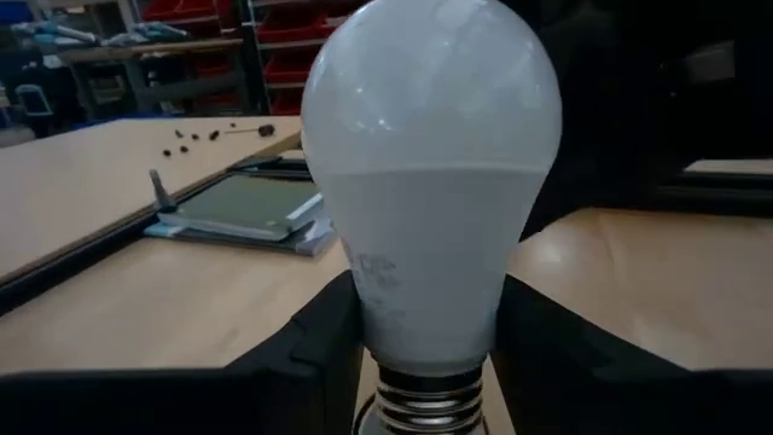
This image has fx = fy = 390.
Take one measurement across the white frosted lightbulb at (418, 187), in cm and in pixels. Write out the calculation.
True size ≈ 4.4 cm
Endpoints: (320, 187), (539, 187)
Size in the image = 539 - 320 = 219 px
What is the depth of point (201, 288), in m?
0.337
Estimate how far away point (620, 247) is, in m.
0.343
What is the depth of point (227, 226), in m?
0.407
